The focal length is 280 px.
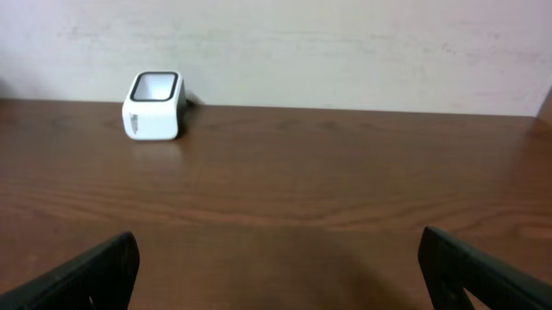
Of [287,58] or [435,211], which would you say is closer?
[435,211]

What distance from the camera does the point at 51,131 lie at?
499 mm

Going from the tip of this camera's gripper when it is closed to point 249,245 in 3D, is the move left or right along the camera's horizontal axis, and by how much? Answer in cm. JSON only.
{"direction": "left", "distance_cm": 2.5}

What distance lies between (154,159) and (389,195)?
34.4 cm

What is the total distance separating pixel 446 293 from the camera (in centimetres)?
8.2

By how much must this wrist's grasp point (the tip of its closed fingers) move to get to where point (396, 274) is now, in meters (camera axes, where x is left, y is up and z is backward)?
(-0.119, -0.082, -0.174)

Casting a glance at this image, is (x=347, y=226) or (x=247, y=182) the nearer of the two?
(x=347, y=226)

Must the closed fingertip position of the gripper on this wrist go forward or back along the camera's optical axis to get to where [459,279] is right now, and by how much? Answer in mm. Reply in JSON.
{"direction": "back", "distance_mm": 19}

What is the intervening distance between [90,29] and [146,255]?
47.9 cm

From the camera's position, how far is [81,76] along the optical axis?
0.583 metres

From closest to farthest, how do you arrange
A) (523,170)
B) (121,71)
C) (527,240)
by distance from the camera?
(527,240) < (523,170) < (121,71)

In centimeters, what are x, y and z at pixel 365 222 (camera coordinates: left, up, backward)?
(-10.7, -8.1, -32.6)

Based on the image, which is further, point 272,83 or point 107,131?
point 272,83

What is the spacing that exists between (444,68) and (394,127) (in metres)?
0.161

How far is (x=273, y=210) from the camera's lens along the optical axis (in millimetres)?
341

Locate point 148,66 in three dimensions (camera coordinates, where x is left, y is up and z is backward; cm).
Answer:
(25.4, 17.8, -56.8)

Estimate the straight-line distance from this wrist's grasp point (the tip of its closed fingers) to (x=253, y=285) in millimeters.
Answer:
184

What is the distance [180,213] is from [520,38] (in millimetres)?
666

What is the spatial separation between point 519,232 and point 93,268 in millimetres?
415

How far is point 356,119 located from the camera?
1.874 feet

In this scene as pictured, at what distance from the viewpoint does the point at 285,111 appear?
23.52 inches

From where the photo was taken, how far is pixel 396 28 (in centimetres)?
51.6

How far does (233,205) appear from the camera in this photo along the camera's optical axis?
1.139 feet

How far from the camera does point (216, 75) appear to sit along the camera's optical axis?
0.575 meters

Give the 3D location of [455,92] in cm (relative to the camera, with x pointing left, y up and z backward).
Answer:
(-38.0, 12.8, -57.8)

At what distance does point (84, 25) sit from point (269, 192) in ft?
1.610

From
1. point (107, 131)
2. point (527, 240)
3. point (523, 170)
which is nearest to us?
point (527, 240)
